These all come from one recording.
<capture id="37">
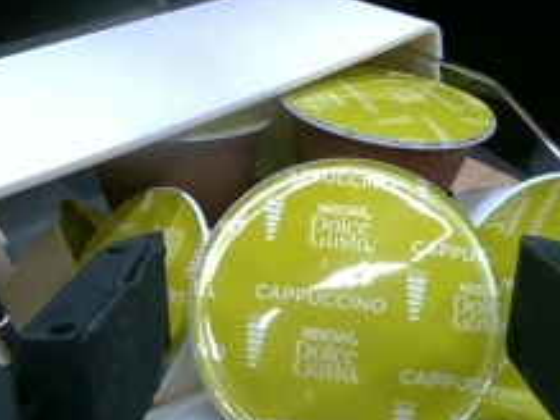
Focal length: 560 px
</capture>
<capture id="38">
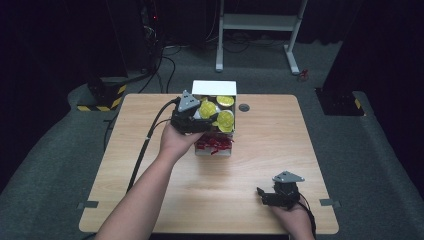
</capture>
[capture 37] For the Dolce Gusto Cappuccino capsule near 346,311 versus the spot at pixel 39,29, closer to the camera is the Dolce Gusto Cappuccino capsule near 346,311.
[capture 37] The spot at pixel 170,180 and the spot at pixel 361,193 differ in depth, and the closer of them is the spot at pixel 361,193.
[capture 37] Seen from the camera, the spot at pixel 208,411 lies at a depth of 3.2 inches.
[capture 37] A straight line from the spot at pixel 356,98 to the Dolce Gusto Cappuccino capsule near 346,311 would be 2.7 inches long.
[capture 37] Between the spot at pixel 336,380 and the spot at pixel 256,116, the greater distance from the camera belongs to the spot at pixel 256,116.
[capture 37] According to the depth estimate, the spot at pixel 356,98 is 5.3 inches from the camera.
